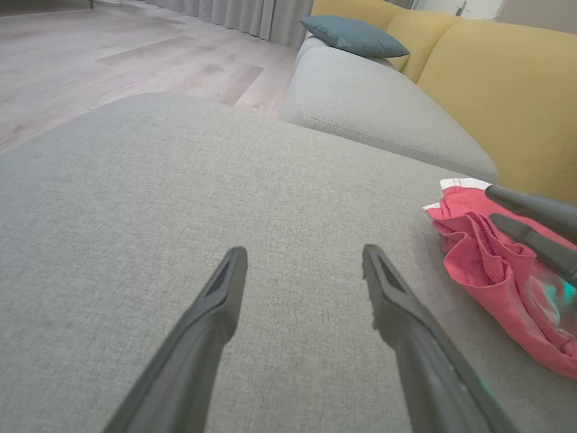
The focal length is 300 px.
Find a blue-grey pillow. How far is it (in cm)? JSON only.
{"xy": [354, 36], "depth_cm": 149.8}
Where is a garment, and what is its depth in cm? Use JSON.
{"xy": [531, 301], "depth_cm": 20.3}
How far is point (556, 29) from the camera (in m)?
1.098
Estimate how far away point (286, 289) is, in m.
0.206
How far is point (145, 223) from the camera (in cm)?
21.6
